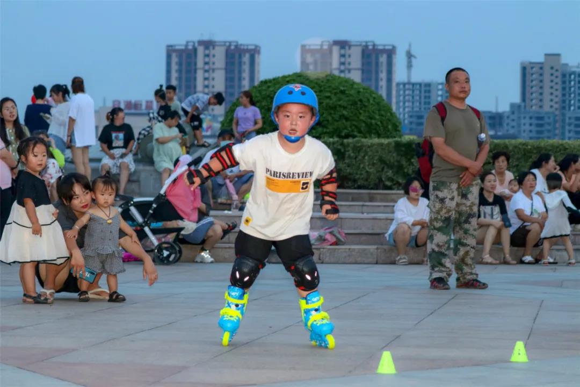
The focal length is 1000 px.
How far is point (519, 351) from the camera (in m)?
5.742
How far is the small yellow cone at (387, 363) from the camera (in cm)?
539.1
